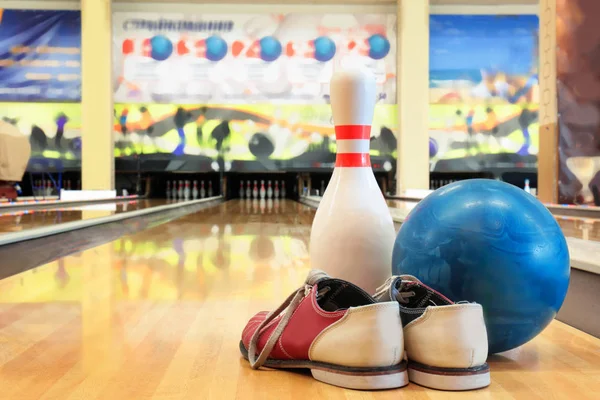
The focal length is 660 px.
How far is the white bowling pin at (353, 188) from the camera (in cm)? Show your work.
Opposite edges: (372, 74), (346, 281)
Real size across the line of sight ≈ 36.9 cm
Size in the image = √((372 - 346)² + (281 - 74)²) = 209 px
Distance = focal length · real size / size in the image = 660 · 36.9 / 209 = 116.5 cm
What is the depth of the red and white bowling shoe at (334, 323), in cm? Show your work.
Opposite edges: (240, 336), (407, 373)
Real size across the line of sight ≈ 20.6 cm
Size in the image = √((407 - 240)² + (373 - 336)²) = 171 px
Distance = focal length · real size / size in the image = 660 · 20.6 / 171 = 79.5 cm
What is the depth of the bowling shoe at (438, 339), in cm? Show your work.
Opposite edges: (377, 289), (489, 384)
Real size across the line of sight ≈ 17.0 cm
Size in the image = √((489 - 377)² + (384 - 289)²) = 147 px
Distance = focal length · real size / size in the image = 660 · 17.0 / 147 = 76.3 cm
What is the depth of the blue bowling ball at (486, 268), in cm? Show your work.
Opposite edges: (417, 203), (555, 317)
Real size across the line of sight ≈ 24.5 cm
Size in the image = √((555 - 417)² + (317 - 203)²) = 179 px
Distance = focal length · real size / size in the image = 660 · 24.5 / 179 = 90.3 cm
